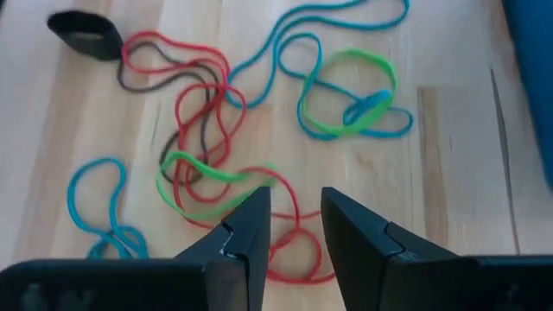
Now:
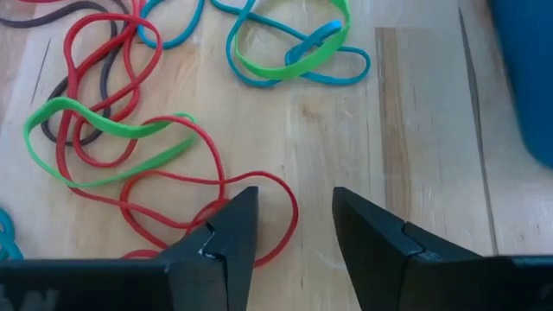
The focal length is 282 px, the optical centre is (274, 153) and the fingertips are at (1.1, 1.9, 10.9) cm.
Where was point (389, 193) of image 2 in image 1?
[428, 223]
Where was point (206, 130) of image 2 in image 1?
[282, 174]
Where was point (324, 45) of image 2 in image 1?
[375, 107]
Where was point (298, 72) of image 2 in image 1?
[355, 130]
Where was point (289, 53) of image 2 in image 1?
[346, 112]
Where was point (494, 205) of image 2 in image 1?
[520, 237]
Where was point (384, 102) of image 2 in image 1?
[425, 150]
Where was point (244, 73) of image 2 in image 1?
[310, 128]
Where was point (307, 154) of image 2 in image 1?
[361, 193]
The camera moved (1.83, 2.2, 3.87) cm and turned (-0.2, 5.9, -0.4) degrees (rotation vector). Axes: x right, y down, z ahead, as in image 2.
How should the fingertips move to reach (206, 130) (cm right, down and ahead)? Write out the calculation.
In image 1: (282, 174)
Lens distortion: small
With the camera's turn undone = (282, 174) rotated by (0.2, -5.9, 0.4) degrees = (253, 173)
Shift in x = 253 - 206 = 47 px
Pixels from centre = 253 - 274 = -21 px
Depth = (focal length × move right - pixels from centre × move ahead) / shift = (282 × 1.83 - (-21) × 3.87) / 47 = (516.06 - (-81.27)) / 47 = 597.33 / 47 = 12.7 cm
Right of the camera = (x - centre x) × depth / focal length = (206 - 274) × 12.7 / 282 = -3.1 cm
Down from the camera = (y - centre y) × depth / focal length = (130 - 153) × 12.7 / 282 = -1.0 cm
From the fingertips = (right, down, depth) - fingertips = (-3.1, -1.0, 12.7) - (1.1, 1.9, 10.9) = (-4.2, -2.9, 1.8) cm
Between the fingers? no
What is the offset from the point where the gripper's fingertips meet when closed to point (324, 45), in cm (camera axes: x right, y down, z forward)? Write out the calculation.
In image 1: (375, 107)
Lens distortion: small
With the camera's turn undone = (375, 107) rotated by (0.2, -5.9, 0.4) degrees = (344, 108)
Shift in y = 108 - 45 = 63 px
Pixels from centre = 108 - 153 = -45 px
Depth = (focal length × move down - pixels from centre × move ahead) / shift = (282 × 2.2 - (-45) × 3.87) / 63 = (620.4 - (-174.15)) / 63 = 794.55 / 63 = 12.6 cm
Right of the camera = (x - centre x) × depth / focal length = (324 - 274) × 12.6 / 282 = 2.2 cm
Down from the camera = (y - centre y) × depth / focal length = (45 - 153) × 12.6 / 282 = -4.8 cm
From the fingertips = (right, down, depth) - fingertips = (2.2, -4.8, 12.6) - (1.1, 1.9, 10.9) = (1.1, -6.7, 1.7) cm
Between the fingers? no
